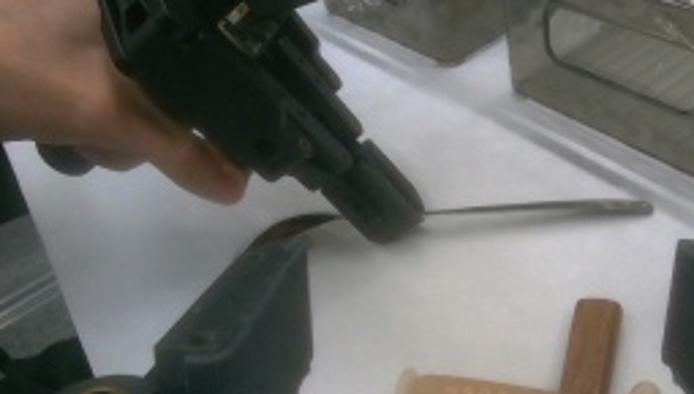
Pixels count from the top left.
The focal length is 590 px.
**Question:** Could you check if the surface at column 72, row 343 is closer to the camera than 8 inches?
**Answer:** No

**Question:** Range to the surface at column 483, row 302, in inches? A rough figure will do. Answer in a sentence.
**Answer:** The surface at column 483, row 302 appears at a camera distance of 9 inches.

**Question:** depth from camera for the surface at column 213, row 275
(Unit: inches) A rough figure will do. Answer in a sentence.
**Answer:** Seen from the camera, the surface at column 213, row 275 lies at a depth of 11 inches.

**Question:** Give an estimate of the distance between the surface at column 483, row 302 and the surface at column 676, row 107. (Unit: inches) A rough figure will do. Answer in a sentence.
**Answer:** The surface at column 676, row 107 lies at a distance from the surface at column 483, row 302 of about 5 inches.

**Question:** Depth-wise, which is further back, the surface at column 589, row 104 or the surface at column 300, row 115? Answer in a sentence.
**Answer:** When the surface at column 589, row 104 and the surface at column 300, row 115 are compared by camera distance, the farther is the surface at column 589, row 104.

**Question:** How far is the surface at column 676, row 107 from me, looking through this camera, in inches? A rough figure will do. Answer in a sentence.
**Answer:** The surface at column 676, row 107 lies at roughly 9 inches from the camera.

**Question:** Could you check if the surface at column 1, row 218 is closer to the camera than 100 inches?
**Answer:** Yes

